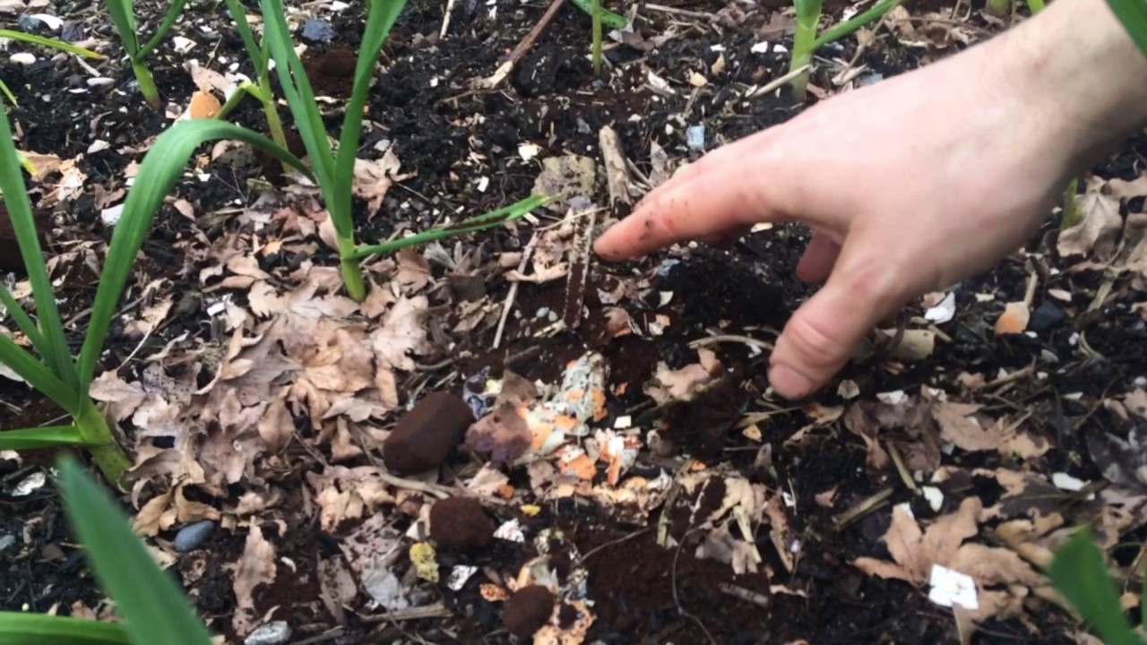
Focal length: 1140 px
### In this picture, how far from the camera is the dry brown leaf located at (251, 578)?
17.0 inches

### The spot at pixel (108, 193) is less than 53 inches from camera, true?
Yes

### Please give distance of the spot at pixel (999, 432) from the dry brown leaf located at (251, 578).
11.6 inches

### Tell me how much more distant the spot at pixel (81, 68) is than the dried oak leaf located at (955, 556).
9.1 inches

